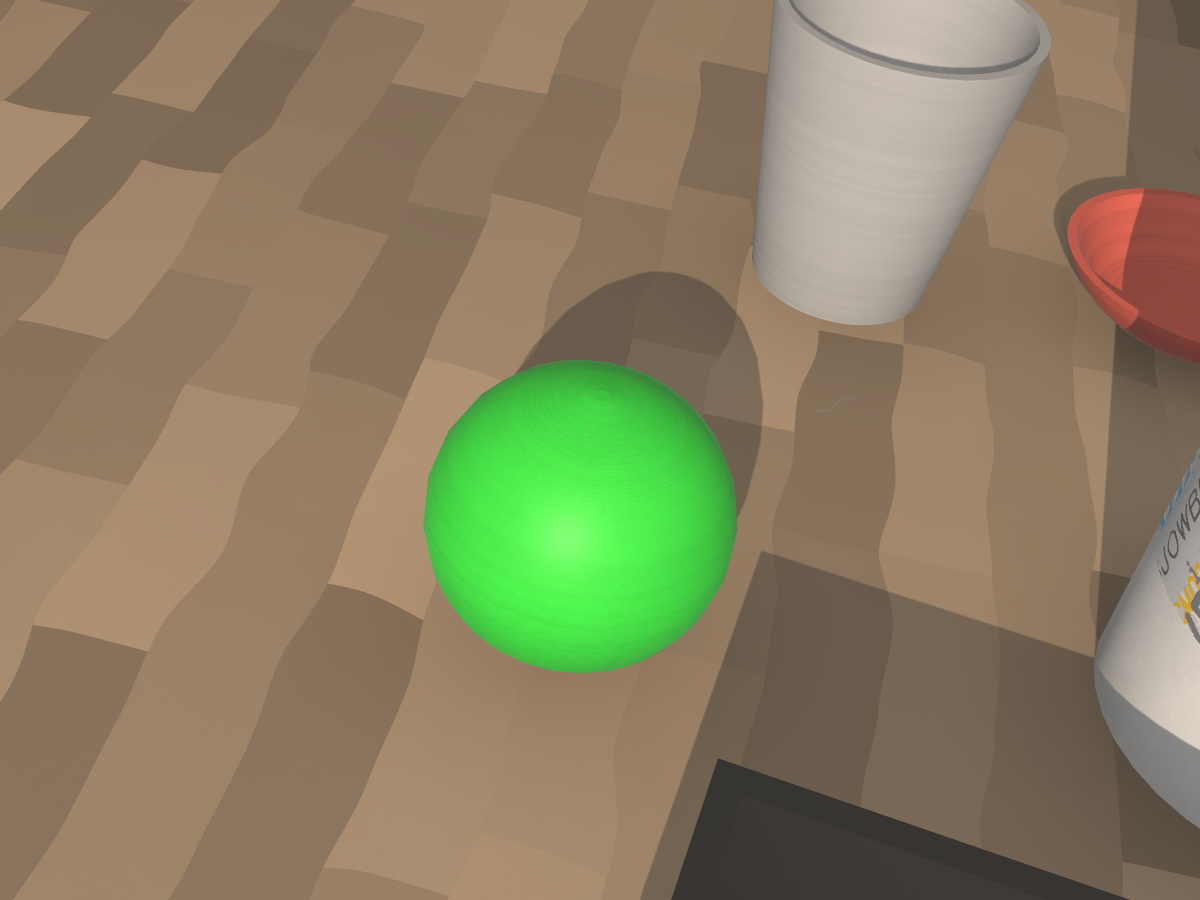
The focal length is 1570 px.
The distance from the ball seen at <580, 516> to the cup seen at <881, 143> is 164mm.
From where the picture was taken, the cup seen at <881, 143> is about 412mm away.
The depth at the spot at <874, 167> is 418mm.
Of the two, the spot at <565, 734> and the spot at <611, 76>, the one nearest the camera is the spot at <565, 734>.
The depth of the spot at <94, 348> exceeds that of the ball seen at <580, 516> by 104mm.
The camera sees the spot at <600, 478> at a depth of 303mm.
The photo places the spot at <448, 449> at a depth of 322mm.
